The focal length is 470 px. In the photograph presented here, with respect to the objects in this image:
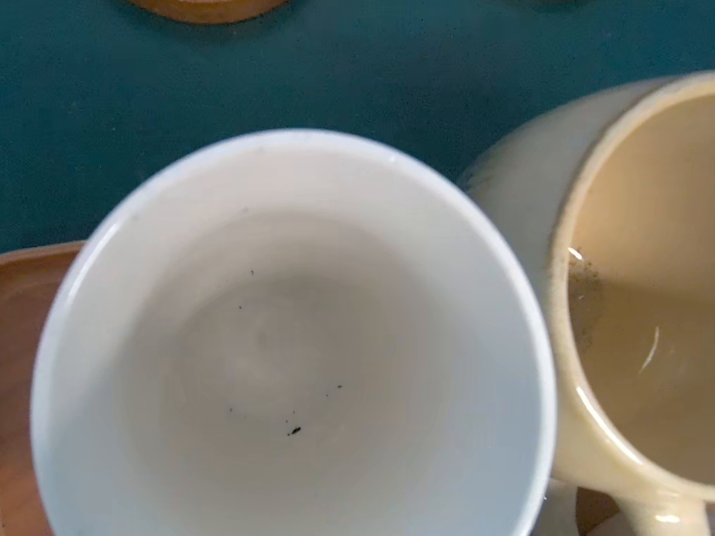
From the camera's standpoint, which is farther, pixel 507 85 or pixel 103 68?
pixel 507 85

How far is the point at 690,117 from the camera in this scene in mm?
117

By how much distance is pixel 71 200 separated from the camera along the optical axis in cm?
16.1

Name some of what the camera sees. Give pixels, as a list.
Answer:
- light blue ceramic mug (292,408)

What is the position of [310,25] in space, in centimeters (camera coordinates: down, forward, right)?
(-8.2, 18.6, -1.9)

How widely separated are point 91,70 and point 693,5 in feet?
0.78

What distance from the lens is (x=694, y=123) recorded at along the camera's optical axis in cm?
11.9

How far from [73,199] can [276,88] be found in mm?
82

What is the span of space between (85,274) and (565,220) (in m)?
0.09

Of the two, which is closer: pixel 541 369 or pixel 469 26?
pixel 541 369

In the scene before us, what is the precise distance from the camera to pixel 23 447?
146 millimetres

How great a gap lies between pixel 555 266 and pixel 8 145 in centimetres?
17.5

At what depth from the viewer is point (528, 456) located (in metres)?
0.07

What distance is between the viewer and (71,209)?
0.16 meters

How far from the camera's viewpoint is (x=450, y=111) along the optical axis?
195mm

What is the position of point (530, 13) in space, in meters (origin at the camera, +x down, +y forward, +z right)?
(-0.090, 0.205, 0.065)

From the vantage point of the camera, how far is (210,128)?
0.17 metres

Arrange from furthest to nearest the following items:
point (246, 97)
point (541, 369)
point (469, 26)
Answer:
point (469, 26)
point (246, 97)
point (541, 369)
